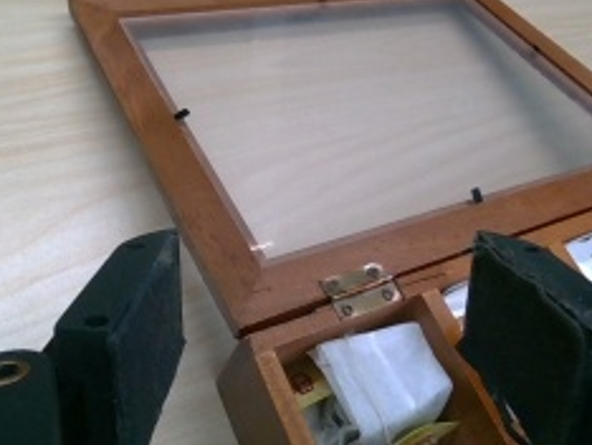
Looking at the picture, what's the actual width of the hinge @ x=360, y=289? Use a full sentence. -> The estimated width of the hinge @ x=360, y=289 is 1.4 centimetres.
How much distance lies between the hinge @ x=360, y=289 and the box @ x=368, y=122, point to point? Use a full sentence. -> The Euclidean distance from the hinge @ x=360, y=289 to the box @ x=368, y=122 measures 14.1 centimetres.
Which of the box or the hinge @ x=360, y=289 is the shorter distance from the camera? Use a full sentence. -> Measured from the camera, the closer of the box and the hinge @ x=360, y=289 is the hinge.
